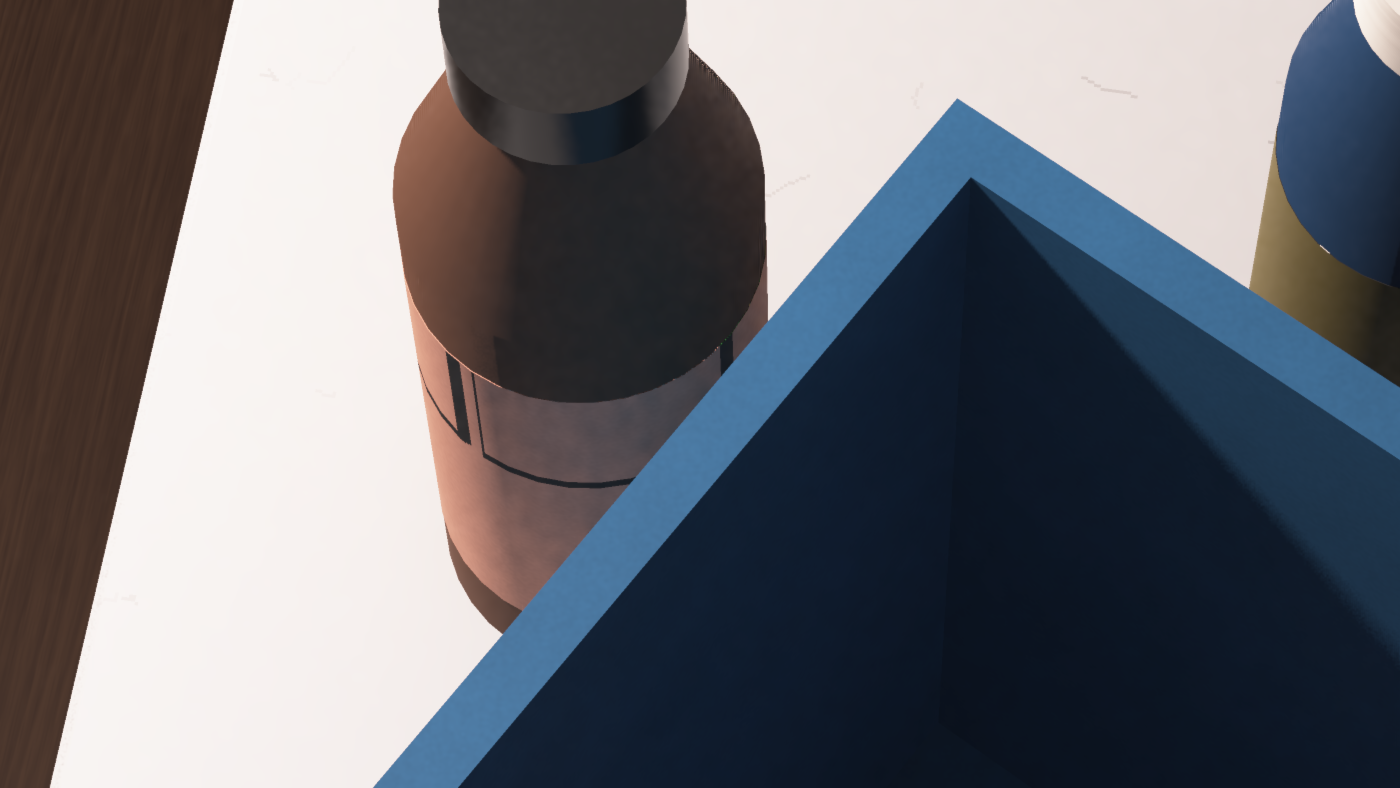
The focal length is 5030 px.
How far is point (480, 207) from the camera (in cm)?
62.5
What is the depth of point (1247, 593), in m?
0.614
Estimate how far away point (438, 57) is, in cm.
77.6
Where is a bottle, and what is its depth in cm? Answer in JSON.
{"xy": [569, 267], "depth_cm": 62.7}
